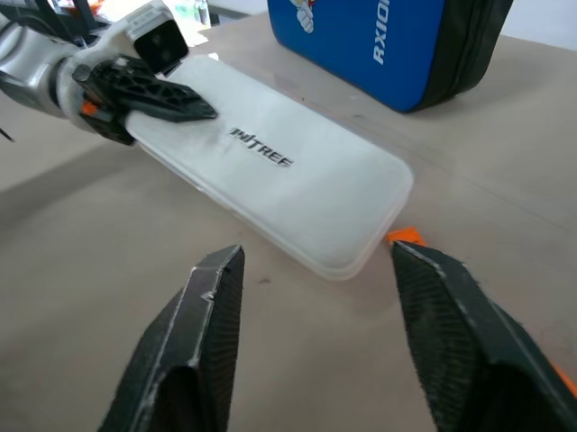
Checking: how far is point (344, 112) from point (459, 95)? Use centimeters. 13.7 centimeters
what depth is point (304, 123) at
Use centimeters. 23.2 centimeters
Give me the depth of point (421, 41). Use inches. 12.9 inches
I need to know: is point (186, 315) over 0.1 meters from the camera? no
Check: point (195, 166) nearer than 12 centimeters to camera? no
